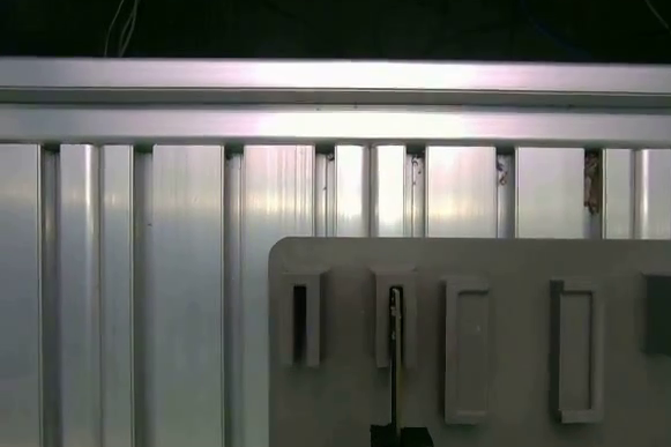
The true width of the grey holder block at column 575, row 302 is 2.0cm.
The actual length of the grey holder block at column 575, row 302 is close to 5.9cm.
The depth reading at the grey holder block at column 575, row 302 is 18.6cm.
